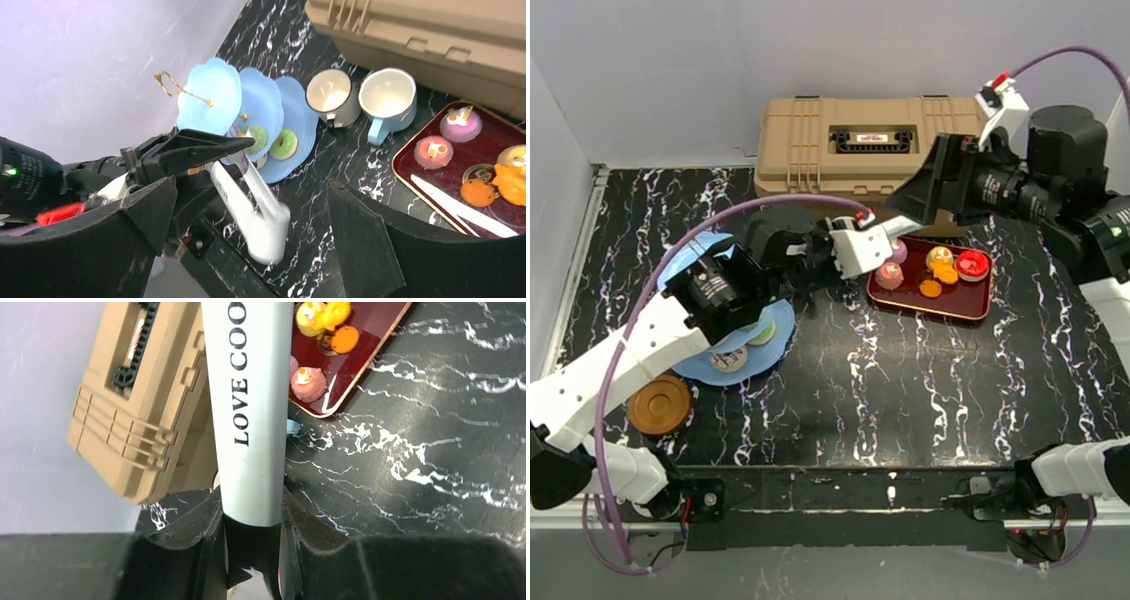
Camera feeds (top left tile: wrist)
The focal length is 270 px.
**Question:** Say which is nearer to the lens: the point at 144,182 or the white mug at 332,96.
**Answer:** point at 144,182

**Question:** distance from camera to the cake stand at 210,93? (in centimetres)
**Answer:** 48.6

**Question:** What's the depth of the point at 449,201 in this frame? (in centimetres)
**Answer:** 43.0

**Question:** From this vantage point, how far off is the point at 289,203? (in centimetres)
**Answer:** 57.7

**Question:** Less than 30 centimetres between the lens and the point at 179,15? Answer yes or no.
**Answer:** No.

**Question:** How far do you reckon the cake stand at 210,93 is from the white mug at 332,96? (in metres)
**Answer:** 0.219

